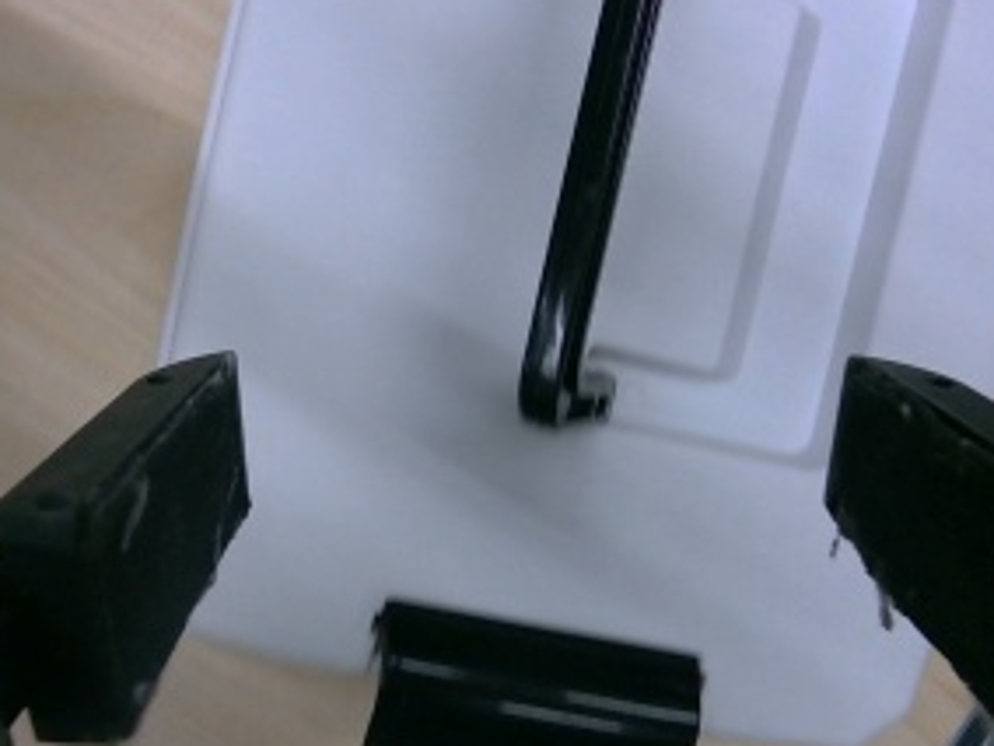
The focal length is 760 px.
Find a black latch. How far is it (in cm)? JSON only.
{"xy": [537, 702], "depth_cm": 15.2}
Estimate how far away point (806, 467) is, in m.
0.161
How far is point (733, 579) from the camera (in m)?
0.160
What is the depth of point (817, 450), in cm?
16.3
